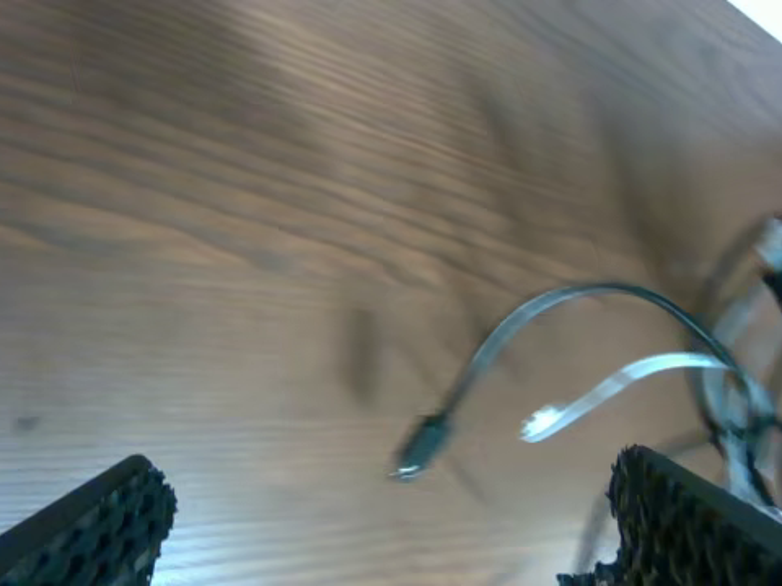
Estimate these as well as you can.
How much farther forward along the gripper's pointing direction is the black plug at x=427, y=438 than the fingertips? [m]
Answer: Roughly 0.179m ahead of the tips.
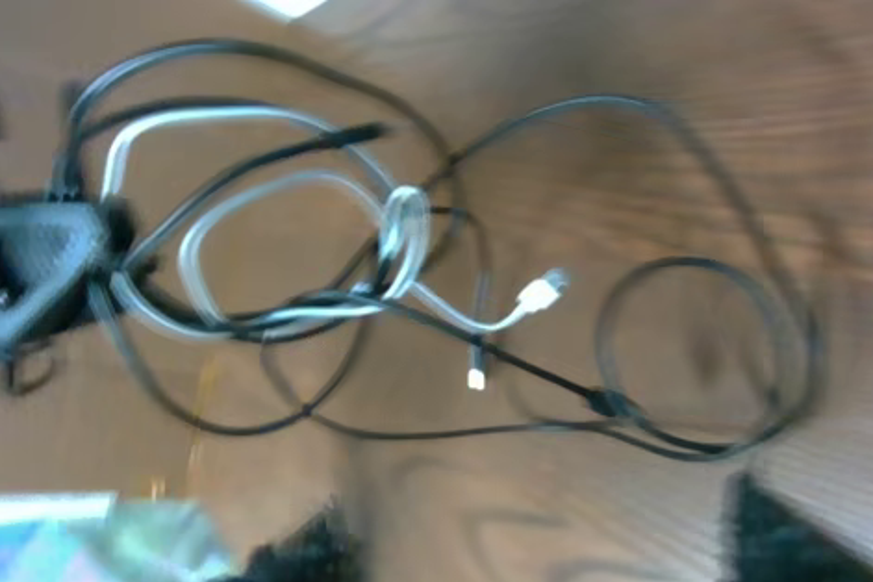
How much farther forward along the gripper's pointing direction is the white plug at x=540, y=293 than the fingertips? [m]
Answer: Roughly 0.339m ahead of the tips.
